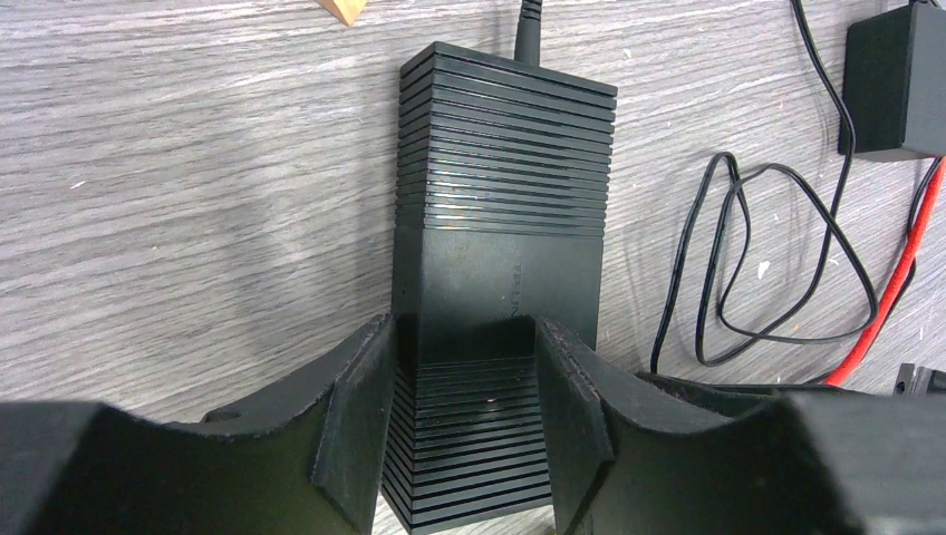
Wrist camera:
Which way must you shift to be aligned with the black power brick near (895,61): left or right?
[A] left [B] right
B
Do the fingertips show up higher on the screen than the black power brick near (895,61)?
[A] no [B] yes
A
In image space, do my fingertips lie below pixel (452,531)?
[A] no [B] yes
A
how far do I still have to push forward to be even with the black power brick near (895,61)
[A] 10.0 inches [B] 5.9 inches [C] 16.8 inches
B
